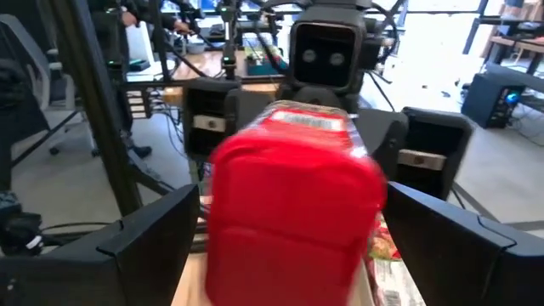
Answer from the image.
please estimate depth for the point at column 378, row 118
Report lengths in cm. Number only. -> 15.6
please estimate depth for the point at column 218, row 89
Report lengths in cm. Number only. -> 18.4
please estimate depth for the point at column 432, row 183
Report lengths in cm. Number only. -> 17.4
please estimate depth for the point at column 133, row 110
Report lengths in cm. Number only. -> 157.7
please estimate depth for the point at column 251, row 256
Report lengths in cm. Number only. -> 7.7
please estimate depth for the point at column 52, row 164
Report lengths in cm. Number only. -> 240.2
